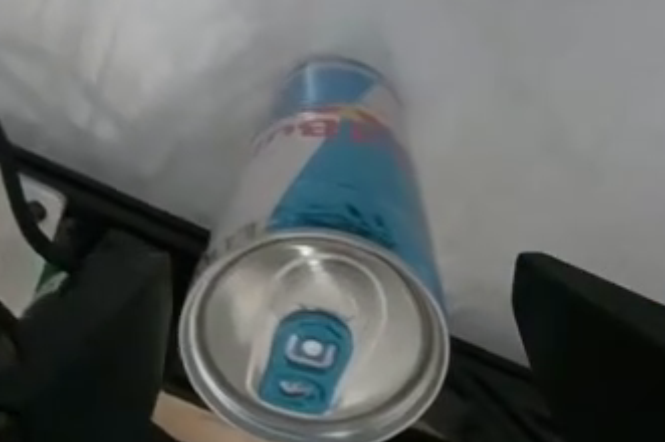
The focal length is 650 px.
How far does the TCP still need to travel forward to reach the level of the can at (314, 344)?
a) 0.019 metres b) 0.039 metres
a)
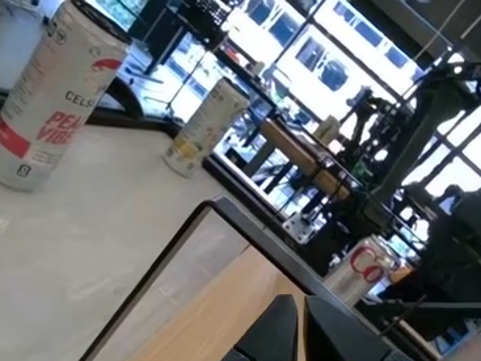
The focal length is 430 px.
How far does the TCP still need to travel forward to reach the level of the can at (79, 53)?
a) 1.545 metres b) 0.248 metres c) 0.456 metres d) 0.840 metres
b)
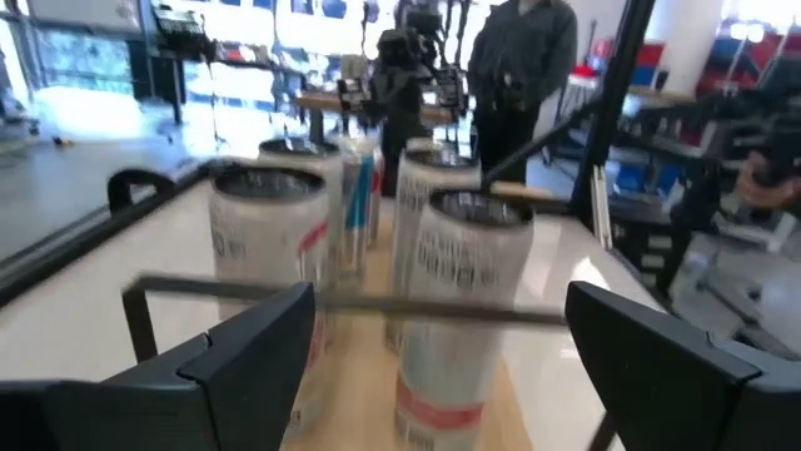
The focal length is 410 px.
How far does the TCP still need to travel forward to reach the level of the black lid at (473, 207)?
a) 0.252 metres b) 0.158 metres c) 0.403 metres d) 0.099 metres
d)
